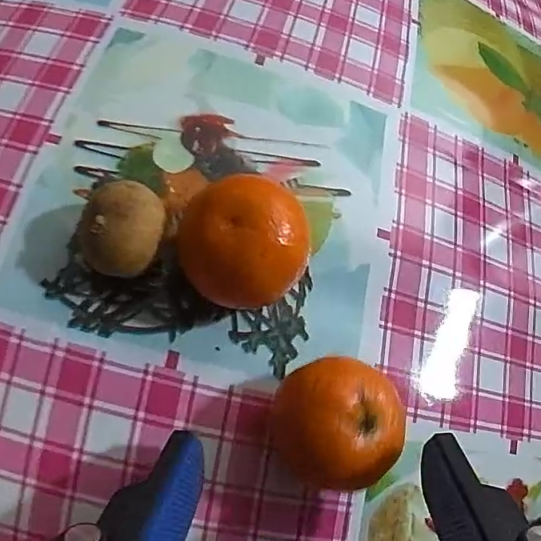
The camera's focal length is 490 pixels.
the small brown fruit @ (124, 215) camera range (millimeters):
118
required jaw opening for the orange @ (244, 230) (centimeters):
3.5
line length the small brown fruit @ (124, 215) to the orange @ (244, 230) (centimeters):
3.2
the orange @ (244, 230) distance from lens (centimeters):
12.0
